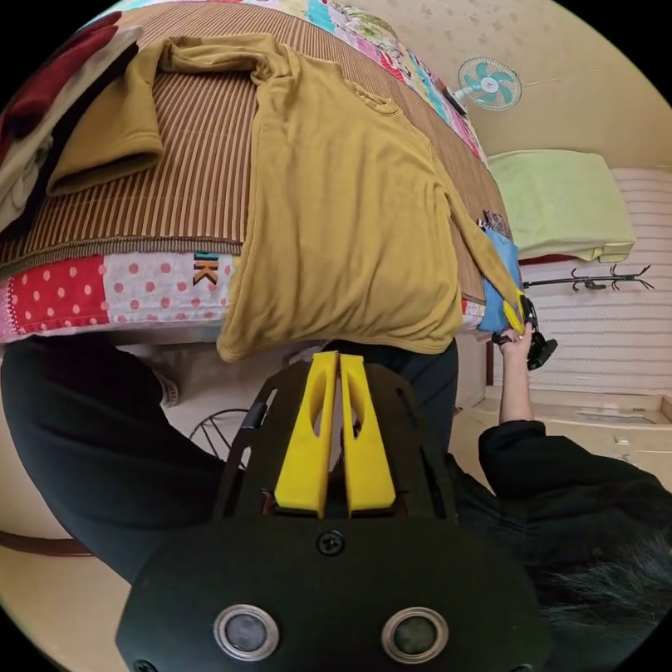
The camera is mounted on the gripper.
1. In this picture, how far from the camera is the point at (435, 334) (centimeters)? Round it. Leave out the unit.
40
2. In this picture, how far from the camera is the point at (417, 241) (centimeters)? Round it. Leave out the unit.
36
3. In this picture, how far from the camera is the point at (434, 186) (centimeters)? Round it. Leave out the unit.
42
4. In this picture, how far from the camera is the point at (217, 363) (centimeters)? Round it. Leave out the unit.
73
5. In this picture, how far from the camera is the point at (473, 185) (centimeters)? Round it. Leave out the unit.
70
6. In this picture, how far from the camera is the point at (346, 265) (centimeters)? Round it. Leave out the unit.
27
